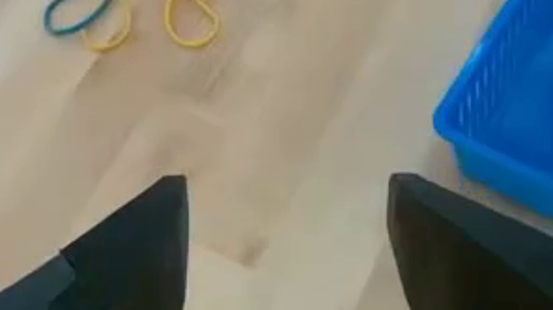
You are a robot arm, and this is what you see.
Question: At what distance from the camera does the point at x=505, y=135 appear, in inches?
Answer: The depth is 11.2 in.

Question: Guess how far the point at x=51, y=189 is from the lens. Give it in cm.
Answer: Looks like 31.0 cm.

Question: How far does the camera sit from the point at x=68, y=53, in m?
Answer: About 0.346 m from the camera.

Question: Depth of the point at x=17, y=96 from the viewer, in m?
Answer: 0.339 m, roughly.

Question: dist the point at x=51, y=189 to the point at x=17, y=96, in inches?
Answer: I get 2.7 in.

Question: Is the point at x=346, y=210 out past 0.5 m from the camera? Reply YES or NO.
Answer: NO

